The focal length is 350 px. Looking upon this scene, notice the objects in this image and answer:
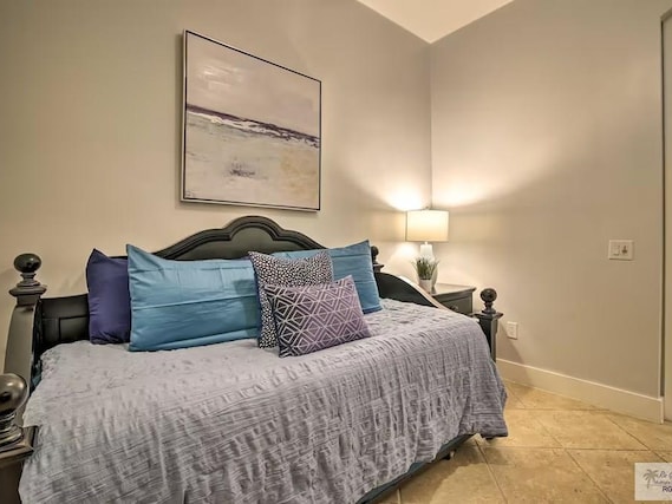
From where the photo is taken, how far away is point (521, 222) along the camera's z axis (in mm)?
2652

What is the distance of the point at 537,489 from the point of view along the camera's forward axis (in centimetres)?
148

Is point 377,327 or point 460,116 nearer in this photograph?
point 377,327

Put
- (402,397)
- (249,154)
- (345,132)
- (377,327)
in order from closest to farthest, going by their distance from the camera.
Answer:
(402,397) → (377,327) → (249,154) → (345,132)

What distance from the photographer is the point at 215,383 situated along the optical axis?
1026mm

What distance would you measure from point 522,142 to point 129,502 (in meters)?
2.97

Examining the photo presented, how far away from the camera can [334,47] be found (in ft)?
8.46

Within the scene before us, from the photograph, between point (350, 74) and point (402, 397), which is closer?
point (402, 397)

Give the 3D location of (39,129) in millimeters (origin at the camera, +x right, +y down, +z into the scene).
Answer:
(-1270, -527, 1551)

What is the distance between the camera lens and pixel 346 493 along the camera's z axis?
1.16 meters

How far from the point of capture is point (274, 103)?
2.21m

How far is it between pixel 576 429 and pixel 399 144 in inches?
92.1

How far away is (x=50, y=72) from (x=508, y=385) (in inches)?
130

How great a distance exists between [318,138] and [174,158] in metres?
0.96

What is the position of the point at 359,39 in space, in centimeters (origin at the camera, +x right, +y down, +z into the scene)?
(18, -165, 273)

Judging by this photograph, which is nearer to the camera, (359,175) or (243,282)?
(243,282)

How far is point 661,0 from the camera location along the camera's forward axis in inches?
78.8

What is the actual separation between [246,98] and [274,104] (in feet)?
0.63

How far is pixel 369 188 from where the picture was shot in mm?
2805

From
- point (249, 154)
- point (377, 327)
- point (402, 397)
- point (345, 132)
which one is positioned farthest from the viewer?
point (345, 132)

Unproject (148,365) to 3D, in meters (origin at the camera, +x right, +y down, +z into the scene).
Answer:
(-0.61, 0.37, 1.18)

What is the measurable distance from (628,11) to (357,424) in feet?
9.38

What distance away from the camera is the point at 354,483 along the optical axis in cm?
120
